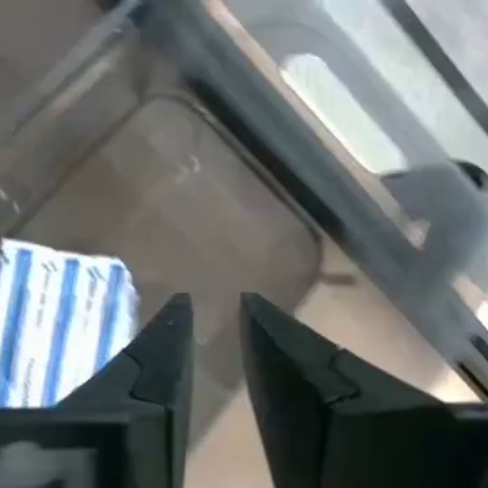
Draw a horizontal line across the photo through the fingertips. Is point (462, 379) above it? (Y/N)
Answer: N.
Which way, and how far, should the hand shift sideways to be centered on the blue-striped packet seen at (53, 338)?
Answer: Left by 6.0 cm.
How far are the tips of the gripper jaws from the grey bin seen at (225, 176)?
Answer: 10.4 cm.
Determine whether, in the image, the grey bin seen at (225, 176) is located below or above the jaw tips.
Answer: Above.
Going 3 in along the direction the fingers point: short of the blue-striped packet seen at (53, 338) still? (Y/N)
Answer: N.
